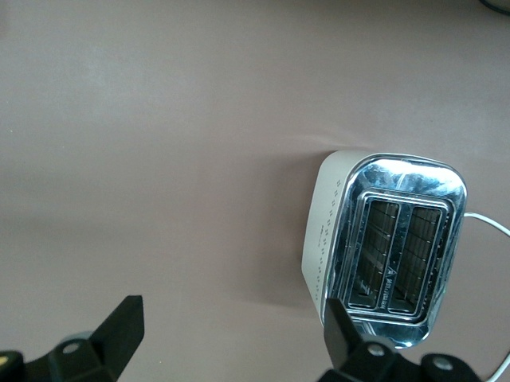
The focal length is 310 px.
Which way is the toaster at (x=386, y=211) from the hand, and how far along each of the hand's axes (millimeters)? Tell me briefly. Approximately 173 mm right, 11 mm up and 216 mm forward.
